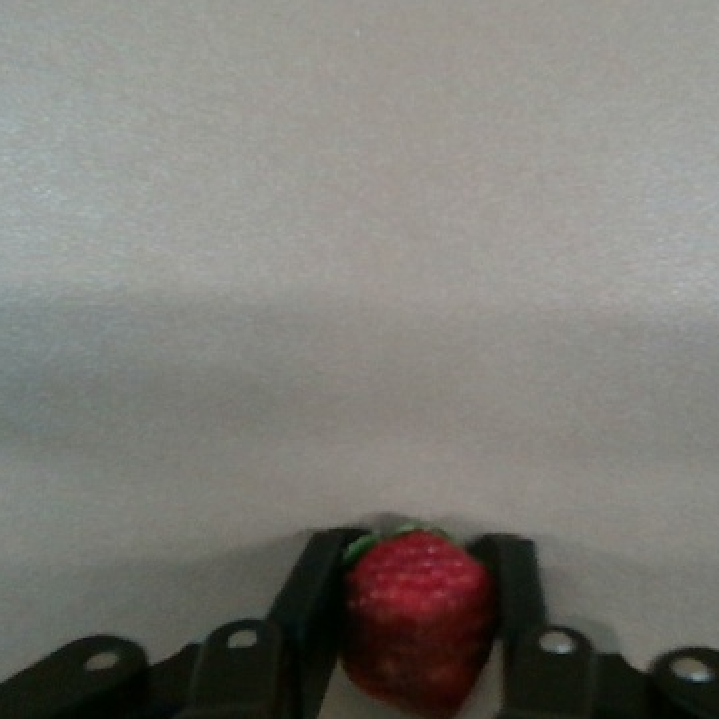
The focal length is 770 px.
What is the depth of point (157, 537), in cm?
15.2
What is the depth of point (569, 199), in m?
0.152
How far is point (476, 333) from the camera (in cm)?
15.2
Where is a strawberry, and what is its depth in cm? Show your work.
Position in the image: (418, 624)
Edge pixels: (417, 713), (423, 527)
Apparent size = √((423 − 417)² + (713 − 527)²) = 186 px
Real size ≈ 3.2 cm
Depth = focal length × real size ÷ apparent size = 770 × 3.2 ÷ 186 = 13.2 cm
